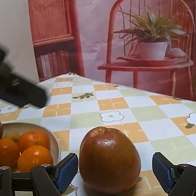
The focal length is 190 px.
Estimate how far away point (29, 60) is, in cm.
103.9
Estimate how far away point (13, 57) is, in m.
1.021
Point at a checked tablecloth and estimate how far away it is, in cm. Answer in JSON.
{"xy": [174, 129], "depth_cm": 27.6}
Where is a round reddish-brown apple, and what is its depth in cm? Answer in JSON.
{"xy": [110, 160], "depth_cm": 15.7}
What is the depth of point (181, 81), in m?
0.892
